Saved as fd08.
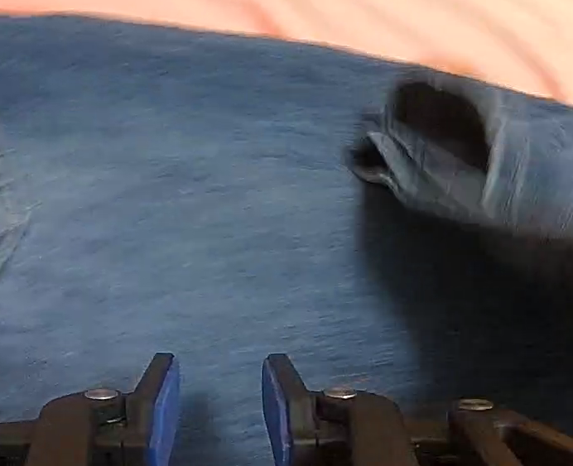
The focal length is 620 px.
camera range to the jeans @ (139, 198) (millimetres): 220
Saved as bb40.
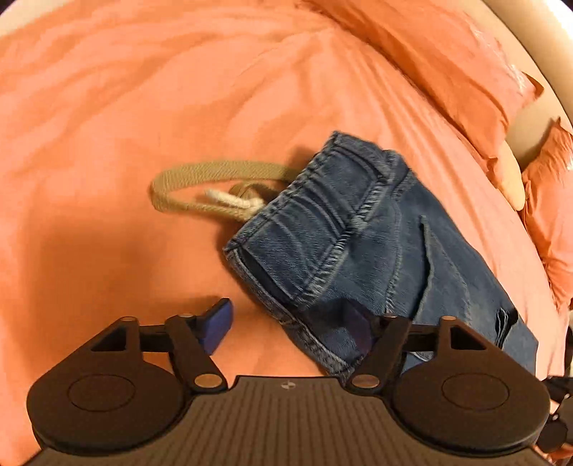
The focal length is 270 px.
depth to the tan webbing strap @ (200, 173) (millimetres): 175
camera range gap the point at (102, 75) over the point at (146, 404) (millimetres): 111
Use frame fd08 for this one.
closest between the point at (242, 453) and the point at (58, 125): point at (242, 453)
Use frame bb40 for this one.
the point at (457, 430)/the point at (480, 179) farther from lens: point at (480, 179)
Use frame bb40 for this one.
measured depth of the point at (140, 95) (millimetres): 171
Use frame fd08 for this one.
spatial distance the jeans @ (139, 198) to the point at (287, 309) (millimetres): 67
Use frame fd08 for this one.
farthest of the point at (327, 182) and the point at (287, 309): point at (327, 182)
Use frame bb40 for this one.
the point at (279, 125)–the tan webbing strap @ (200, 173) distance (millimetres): 100
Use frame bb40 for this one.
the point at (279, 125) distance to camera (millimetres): 234
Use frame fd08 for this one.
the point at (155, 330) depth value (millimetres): 194
